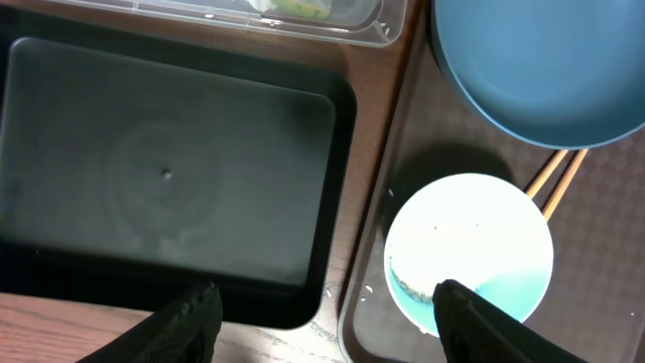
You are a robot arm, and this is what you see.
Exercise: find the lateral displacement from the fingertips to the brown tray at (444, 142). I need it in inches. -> 4.0 inches right
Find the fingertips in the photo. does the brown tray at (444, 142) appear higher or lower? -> higher
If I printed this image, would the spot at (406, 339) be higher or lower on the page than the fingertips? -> lower
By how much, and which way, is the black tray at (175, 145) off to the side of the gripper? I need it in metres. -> 0.119 metres left
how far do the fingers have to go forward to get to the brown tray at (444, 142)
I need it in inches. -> 7.6 inches
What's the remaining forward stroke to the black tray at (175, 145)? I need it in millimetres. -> 177 millimetres
